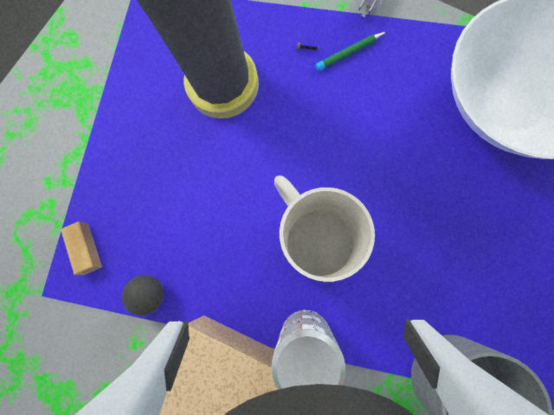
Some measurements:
farther from camera: the can at [306, 353] than the mug at [325, 232]? (Y/N)
Answer: N
Say how far the can at [306, 353] is from the block at [80, 248]. Tell me briefly.
Answer: The straight-line distance between the can at [306, 353] and the block at [80, 248] is 287 mm.
Give the 3D distance separating the ball at [143, 295] and the bowl at [508, 76]. Tell me briefly.
Answer: A string stretched from the ball at [143, 295] to the bowl at [508, 76] would measure 482 mm.
i need the depth for the bolt at [305, 47]
Tell me briefly.
Answer: The bolt at [305, 47] is at a depth of 430 mm.
The pen at [348, 51] to the bolt at [305, 47], how far? Tell me briefly.
Answer: The real-world distance between the pen at [348, 51] and the bolt at [305, 47] is approximately 53 mm.
From this vantage point, how far off is the block at [80, 248]? Tell me briefly.
Answer: The estimated depth of the block at [80, 248] from the camera is 388 mm.
